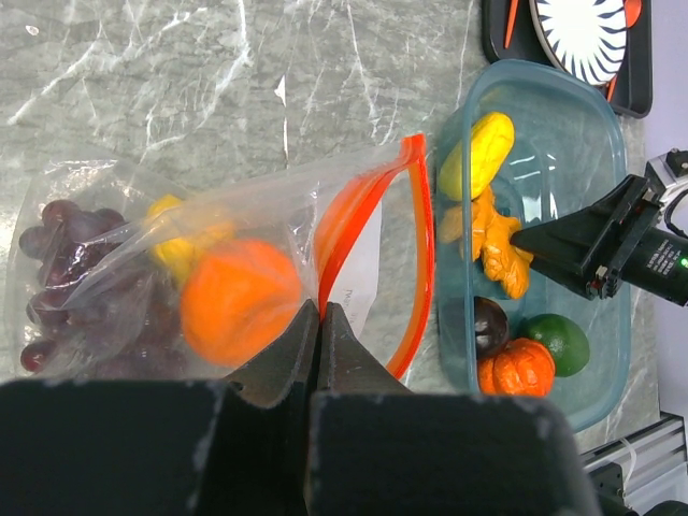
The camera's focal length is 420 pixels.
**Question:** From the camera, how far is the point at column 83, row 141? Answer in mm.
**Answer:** 293

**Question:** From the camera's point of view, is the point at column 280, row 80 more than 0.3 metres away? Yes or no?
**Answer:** yes

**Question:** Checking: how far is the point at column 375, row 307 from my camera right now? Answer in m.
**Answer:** 0.401

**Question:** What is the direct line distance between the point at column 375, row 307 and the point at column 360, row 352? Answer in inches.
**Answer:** 12.0

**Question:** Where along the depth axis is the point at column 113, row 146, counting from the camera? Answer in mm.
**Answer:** 302

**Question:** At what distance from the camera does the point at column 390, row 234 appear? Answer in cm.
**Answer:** 41.4

